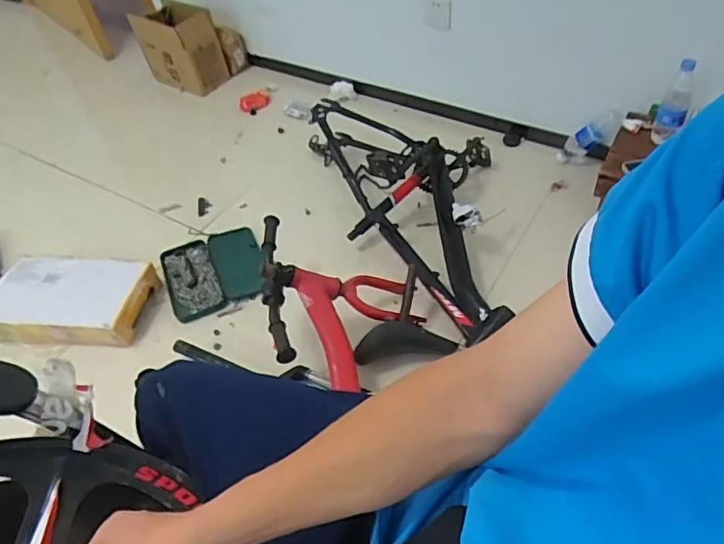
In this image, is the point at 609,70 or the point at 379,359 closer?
the point at 379,359

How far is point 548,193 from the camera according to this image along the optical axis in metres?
1.49

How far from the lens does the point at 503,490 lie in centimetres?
32.9

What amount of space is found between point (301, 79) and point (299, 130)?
27.0 centimetres

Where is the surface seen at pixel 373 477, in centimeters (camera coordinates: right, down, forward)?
(0.9, 14.3, 37.0)

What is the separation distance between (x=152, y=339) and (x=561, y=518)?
1167 mm

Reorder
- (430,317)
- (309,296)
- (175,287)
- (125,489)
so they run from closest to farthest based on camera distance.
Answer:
(125,489) < (309,296) < (430,317) < (175,287)

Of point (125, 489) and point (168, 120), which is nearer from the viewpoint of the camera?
point (125, 489)

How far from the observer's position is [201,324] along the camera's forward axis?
1299 mm

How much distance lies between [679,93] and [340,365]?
1.00m

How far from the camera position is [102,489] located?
21.09 inches

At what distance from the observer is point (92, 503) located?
20.68 inches

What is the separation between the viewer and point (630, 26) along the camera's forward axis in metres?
1.18

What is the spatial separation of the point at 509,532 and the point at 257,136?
1641 mm

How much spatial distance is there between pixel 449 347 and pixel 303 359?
33.1 cm

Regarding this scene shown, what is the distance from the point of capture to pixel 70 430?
545mm

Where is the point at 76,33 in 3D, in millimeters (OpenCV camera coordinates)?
(-1190, -1001, 2382)

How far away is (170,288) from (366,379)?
574 millimetres

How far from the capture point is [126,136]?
72.76 inches

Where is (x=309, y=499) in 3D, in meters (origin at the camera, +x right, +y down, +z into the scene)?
(-0.036, 0.163, 0.382)

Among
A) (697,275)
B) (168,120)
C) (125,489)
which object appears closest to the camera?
(697,275)

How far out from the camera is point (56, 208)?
1680 millimetres

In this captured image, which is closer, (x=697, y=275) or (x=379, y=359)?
(x=697, y=275)
